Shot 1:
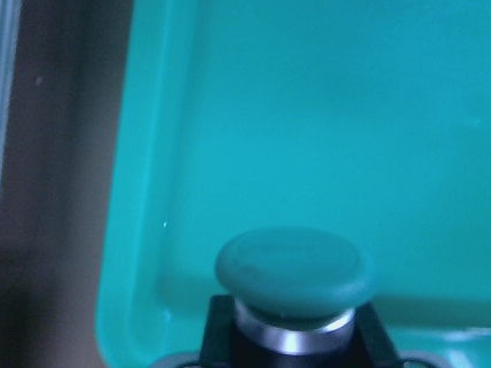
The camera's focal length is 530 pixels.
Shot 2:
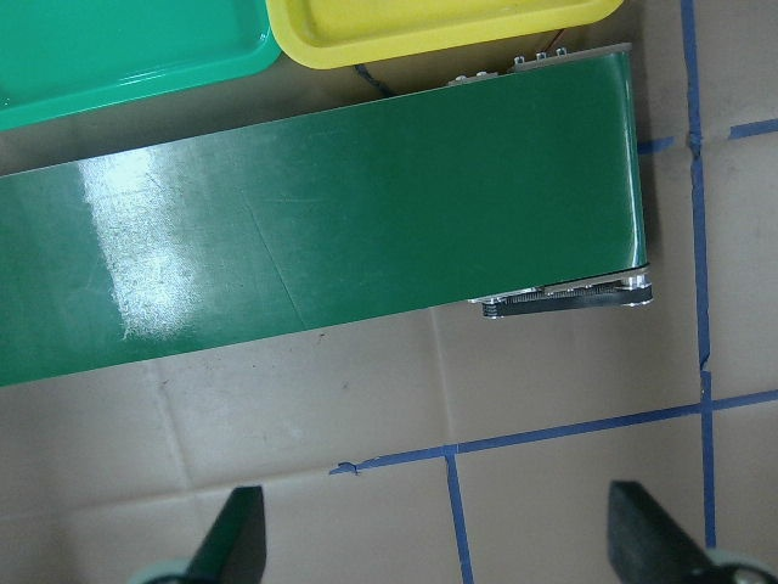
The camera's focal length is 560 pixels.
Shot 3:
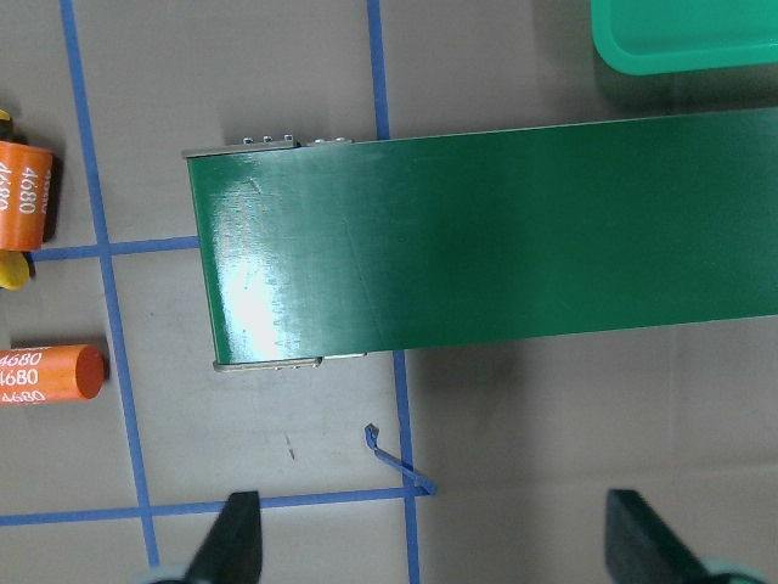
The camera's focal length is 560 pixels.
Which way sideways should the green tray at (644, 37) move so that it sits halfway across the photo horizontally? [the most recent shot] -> left
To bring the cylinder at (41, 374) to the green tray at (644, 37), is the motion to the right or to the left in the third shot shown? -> right
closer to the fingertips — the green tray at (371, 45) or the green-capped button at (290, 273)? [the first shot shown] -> the green-capped button
